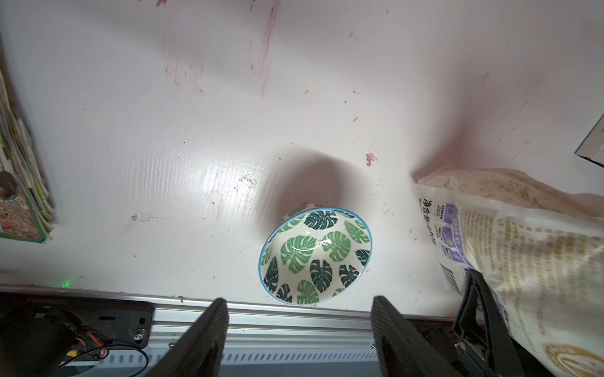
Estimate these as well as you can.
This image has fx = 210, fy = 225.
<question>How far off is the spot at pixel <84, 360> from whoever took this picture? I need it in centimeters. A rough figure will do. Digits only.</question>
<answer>22</answer>
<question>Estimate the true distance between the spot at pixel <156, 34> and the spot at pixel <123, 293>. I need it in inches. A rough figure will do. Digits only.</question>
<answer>10</answer>
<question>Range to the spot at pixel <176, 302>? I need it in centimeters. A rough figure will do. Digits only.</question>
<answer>27</answer>
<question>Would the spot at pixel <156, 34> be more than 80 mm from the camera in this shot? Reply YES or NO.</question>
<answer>YES.</answer>
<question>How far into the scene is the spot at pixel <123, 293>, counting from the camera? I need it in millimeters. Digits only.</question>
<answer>247</answer>
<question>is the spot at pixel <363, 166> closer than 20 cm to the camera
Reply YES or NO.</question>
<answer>NO.</answer>
